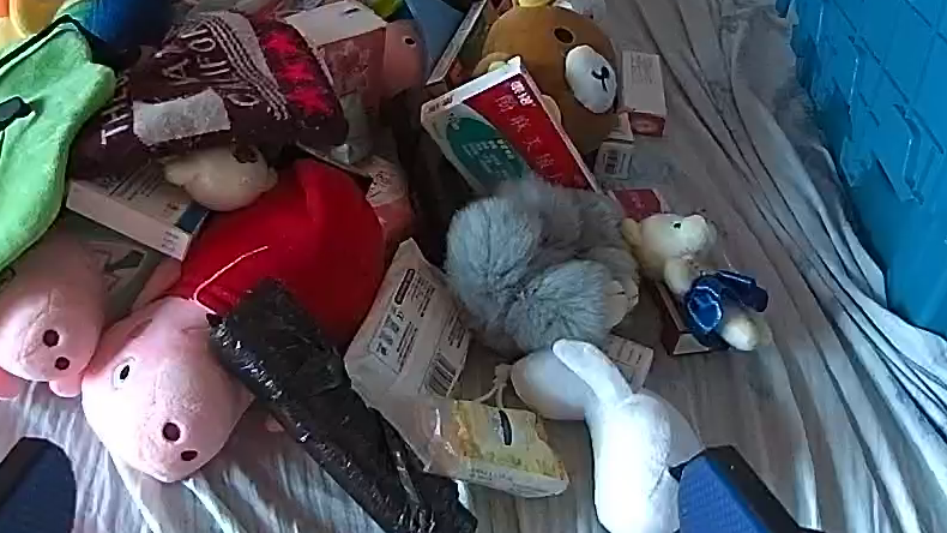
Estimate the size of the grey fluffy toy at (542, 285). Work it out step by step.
Physical size ≈ 8.5 cm
Opposite edges: (528, 176), (551, 348)
Size in pixels = sqrt((551 - 528)^2 + (348 - 176)^2) = 174 px
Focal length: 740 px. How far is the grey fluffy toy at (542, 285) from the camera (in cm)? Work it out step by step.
Depth = focal length * physical size / size in pixels = 740 * 8.5 / 174 = 36.1 cm
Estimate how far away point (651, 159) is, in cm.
49.9
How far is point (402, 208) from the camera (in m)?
0.381
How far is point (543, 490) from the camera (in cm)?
29.3
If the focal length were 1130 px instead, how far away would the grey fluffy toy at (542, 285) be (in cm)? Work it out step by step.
Depth = focal length * physical size / size in pixels = 1130 * 8.5 / 174 = 55.2 cm
